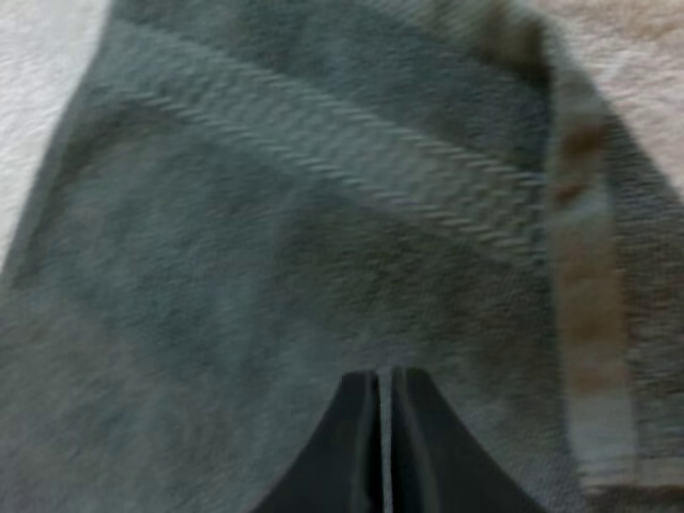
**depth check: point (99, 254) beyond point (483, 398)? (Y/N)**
Y

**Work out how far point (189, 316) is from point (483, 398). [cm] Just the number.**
10.4

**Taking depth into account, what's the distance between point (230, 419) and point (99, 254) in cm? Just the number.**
7.8

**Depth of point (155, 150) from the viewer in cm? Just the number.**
23.4

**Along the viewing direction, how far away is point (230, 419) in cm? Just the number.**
22.6

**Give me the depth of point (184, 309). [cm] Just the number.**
23.0

